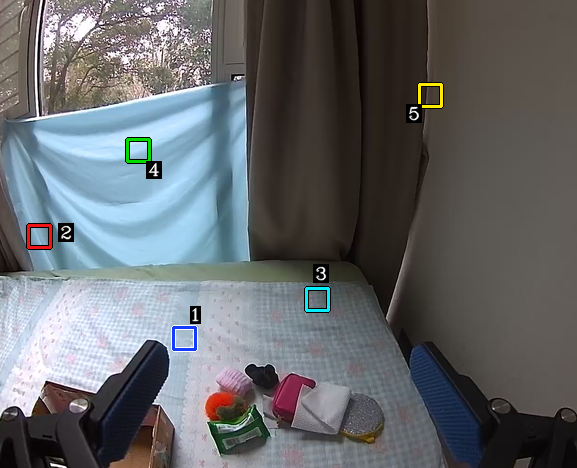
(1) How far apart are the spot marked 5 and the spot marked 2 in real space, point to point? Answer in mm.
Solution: 1730 millimetres.
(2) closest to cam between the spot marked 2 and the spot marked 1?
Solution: The spot marked 1.
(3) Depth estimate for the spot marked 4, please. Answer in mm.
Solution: 948 millimetres.
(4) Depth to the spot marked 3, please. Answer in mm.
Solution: 802 millimetres.
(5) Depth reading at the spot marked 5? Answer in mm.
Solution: 706 millimetres.
